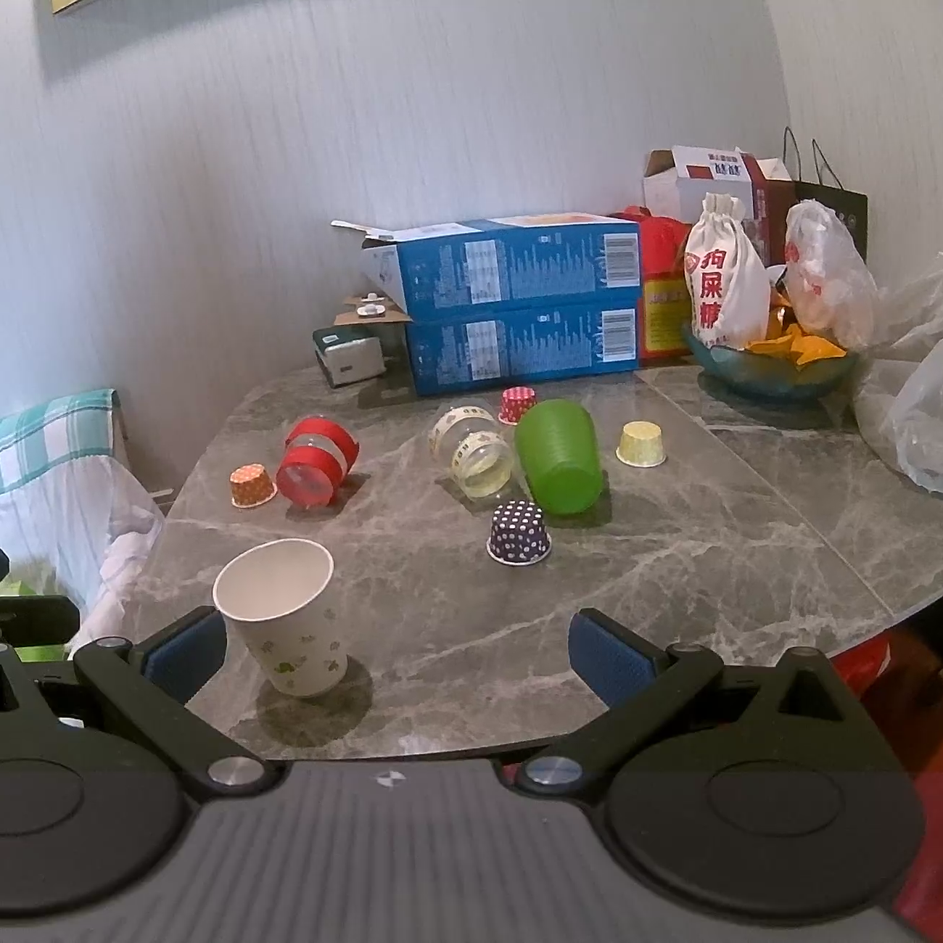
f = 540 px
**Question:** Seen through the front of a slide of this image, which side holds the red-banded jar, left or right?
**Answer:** left

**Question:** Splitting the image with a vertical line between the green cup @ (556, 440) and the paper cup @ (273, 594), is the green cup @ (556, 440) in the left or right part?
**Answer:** right

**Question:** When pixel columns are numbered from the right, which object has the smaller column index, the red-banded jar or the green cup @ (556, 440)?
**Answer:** the green cup

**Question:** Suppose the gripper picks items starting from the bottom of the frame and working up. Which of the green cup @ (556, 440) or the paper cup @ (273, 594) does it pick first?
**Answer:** the paper cup

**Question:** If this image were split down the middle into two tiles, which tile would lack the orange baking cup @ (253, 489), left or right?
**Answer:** right

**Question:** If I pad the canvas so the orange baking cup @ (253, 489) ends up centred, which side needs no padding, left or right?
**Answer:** right

